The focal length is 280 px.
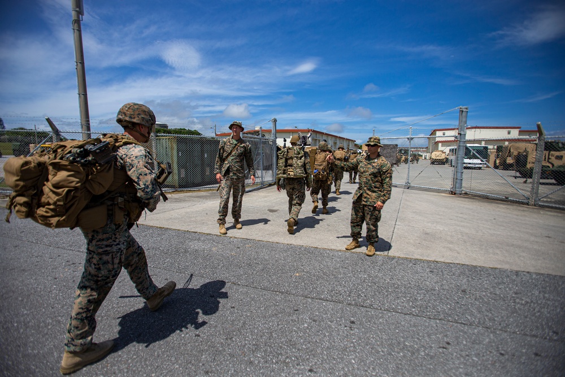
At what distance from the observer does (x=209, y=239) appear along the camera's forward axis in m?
4.70

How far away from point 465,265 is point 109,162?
4293 millimetres

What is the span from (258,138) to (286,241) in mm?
7462

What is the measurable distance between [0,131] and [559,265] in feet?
46.3

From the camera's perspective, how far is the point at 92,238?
6.79ft

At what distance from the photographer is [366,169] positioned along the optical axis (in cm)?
412

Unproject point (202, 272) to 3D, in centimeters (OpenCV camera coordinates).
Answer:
(-100, 105, 349)

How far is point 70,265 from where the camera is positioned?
3.63m

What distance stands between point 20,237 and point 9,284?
212 cm

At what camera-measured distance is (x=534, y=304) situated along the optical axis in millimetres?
2855

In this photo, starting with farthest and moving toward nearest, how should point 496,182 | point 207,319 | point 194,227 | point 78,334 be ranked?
1. point 496,182
2. point 194,227
3. point 207,319
4. point 78,334

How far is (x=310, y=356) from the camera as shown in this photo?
2.13m

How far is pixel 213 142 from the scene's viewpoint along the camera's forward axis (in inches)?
471

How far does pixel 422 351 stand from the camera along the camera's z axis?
2.21 metres

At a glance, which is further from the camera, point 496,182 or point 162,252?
point 496,182

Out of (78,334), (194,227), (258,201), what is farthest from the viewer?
(258,201)

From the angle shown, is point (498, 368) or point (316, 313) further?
point (316, 313)

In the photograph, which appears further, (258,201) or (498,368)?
(258,201)

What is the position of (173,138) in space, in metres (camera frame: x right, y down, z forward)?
(-4.28, -1.97, 10.90)

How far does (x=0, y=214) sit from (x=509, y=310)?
9552 mm

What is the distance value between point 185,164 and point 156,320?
9.05m

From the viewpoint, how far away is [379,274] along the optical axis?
3498mm

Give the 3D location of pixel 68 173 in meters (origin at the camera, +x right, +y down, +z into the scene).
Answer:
(-1.34, -0.09, 1.75)
